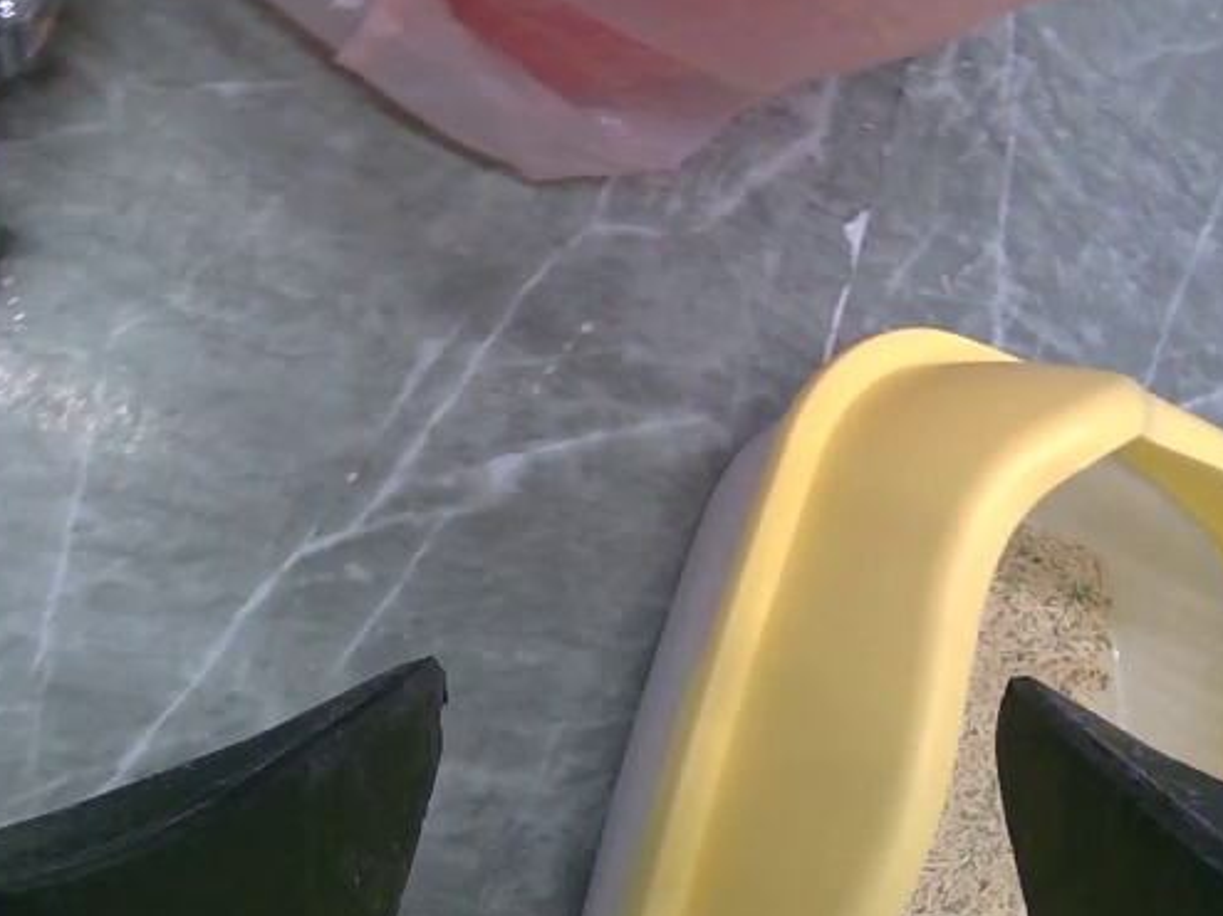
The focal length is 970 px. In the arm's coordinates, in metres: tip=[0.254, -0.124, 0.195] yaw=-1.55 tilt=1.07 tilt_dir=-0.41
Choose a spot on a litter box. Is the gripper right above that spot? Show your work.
Litter box: pixel (800, 714)
Going straight down, the gripper lands at: (375, 652)
Offset right in the image ≈ 0.084 m
Offset up in the image ≈ -0.014 m
Image right, in the arm's axes = (cos(yaw), sin(yaw)) = (cos(-1.55), sin(-1.55)) = (0.021, -1.000)
Image up, in the arm's axes = (-sin(yaw), cos(yaw)) = (1.000, 0.021)
Move = offset right × image right + offset up × image up = 0.084 × (0.021, -1.000) + (-0.014) × (1.000, 0.021) = (-0.012, -0.084) m
New position = tip + move = (0.254, -0.124) + (-0.012, -0.084) = (0.242, -0.208) m
Distance to move = √((-0.012)² + (-0.084)²) = 0.085 m
Lined up (within 0.02 m)? 0.085 ≥ 0.02, so no
